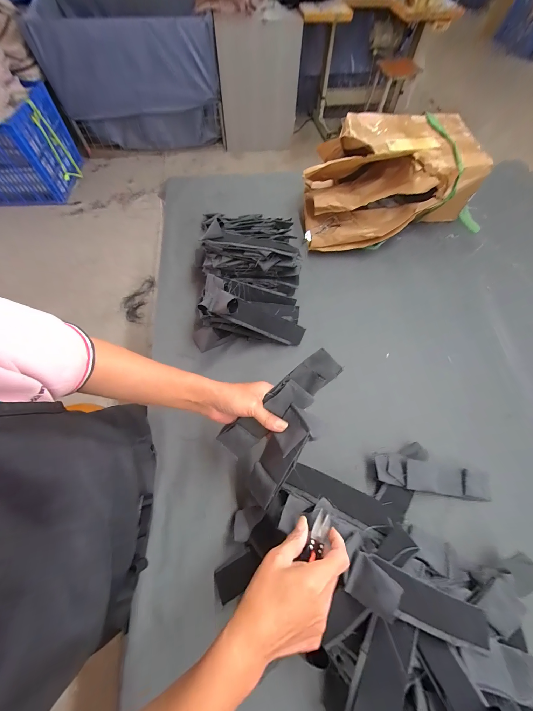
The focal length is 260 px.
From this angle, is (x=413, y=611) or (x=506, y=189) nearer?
(x=413, y=611)

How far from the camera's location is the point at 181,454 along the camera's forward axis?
1.490ft

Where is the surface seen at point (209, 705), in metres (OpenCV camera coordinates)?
(-0.044, 0.270, 0.198)

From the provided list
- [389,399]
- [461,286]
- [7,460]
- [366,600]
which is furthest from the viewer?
[461,286]

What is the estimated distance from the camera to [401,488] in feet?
1.365

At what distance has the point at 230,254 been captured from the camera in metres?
0.535

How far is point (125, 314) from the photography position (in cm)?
174.5

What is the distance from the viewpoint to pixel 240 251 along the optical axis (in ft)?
1.721

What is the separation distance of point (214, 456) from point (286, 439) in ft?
0.624

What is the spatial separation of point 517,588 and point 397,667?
0.759ft

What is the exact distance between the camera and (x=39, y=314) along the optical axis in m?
0.266

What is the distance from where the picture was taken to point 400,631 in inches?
11.58

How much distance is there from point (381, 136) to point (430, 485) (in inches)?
34.11

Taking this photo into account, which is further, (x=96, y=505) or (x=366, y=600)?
(x=366, y=600)

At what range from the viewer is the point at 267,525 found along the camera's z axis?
0.389 m

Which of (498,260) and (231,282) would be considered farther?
(498,260)

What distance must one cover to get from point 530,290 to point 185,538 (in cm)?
91.2

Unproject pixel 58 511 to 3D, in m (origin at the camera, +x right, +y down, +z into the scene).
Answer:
(-0.154, 0.116, 0.189)

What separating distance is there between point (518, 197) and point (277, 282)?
83.3cm

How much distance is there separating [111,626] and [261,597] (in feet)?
0.733

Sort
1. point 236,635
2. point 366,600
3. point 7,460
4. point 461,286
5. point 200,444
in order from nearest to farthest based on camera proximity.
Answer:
1. point 7,460
2. point 236,635
3. point 366,600
4. point 200,444
5. point 461,286

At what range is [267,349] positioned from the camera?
552 mm

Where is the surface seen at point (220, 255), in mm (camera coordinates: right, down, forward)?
(-99, -213, 547)
